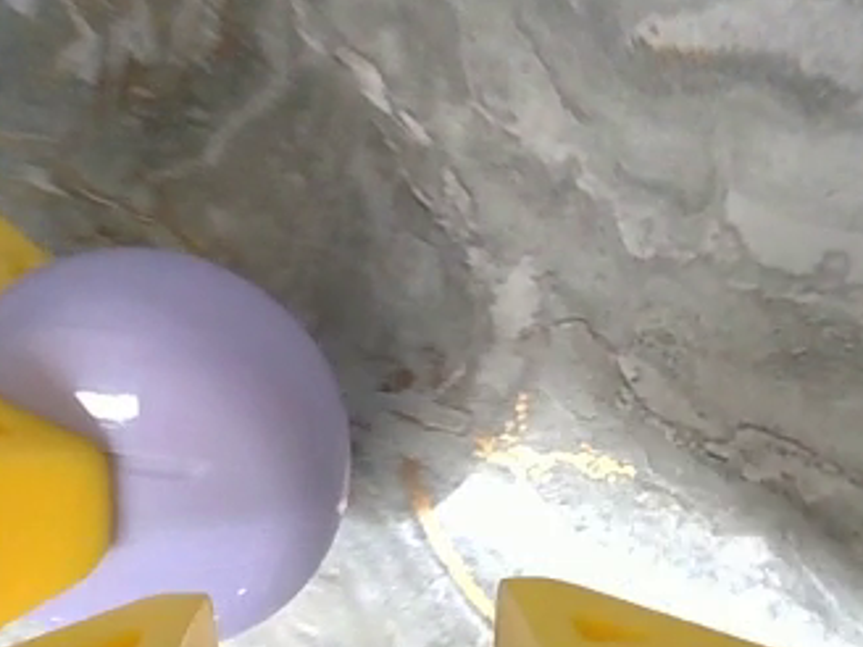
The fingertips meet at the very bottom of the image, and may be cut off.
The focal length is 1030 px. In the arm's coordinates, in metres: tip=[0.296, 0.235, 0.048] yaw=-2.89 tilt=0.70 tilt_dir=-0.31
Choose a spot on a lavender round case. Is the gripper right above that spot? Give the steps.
Lavender round case: pixel (188, 427)
Where the gripper would land: (526, 515)
Offset right in the image ≈ -0.023 m
Offset up in the image ≈ 0.014 m
Image right, in the arm's axes = (cos(yaw), sin(yaw)) = (cos(-2.89), sin(-2.89)) = (-0.969, -0.249)
Image up, in the arm's axes = (-sin(yaw), cos(yaw)) = (0.249, -0.969)
Move = offset right · image right + offset up · image up = -0.023 · (-0.969, -0.249) + 0.014 · (0.249, -0.969) = (0.026, -0.008) m
Target = tip + move = (0.296, 0.235) + (0.026, -0.008) = (0.322, 0.227) m
Distance to move = √(0.026² + (-0.008)²) = 0.027 m
Lined up (within 0.02 m)? 0.027 ≥ 0.02, so no
